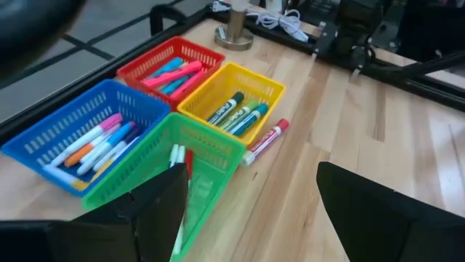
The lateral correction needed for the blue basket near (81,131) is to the left.
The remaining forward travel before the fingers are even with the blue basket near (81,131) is 8 inches.
